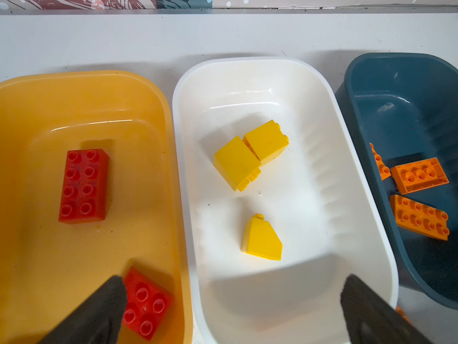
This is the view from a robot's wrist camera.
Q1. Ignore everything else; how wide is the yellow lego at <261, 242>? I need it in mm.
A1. approx. 32 mm

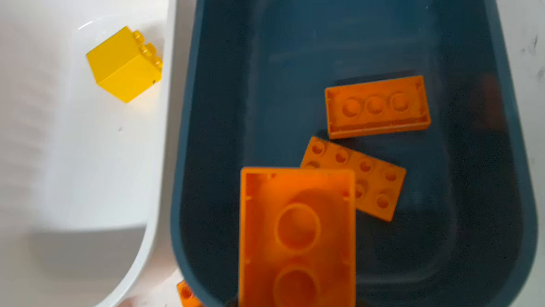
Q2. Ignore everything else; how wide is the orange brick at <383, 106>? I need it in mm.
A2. approx. 34 mm

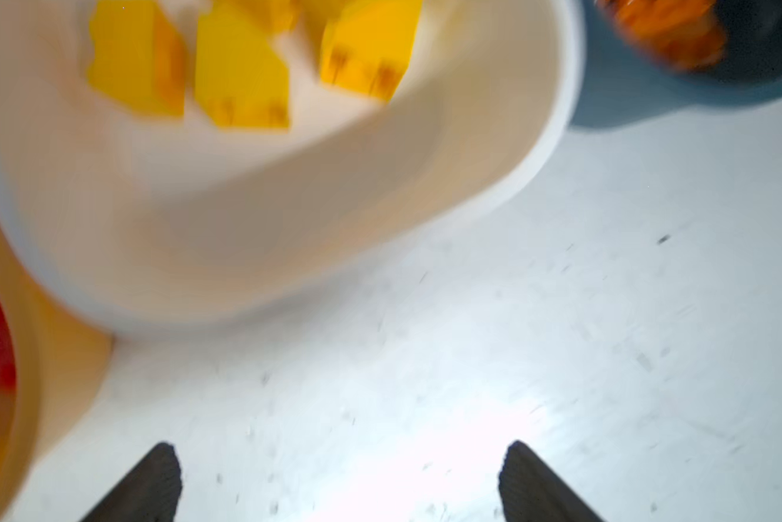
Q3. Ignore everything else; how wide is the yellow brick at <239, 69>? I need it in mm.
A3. approx. 31 mm

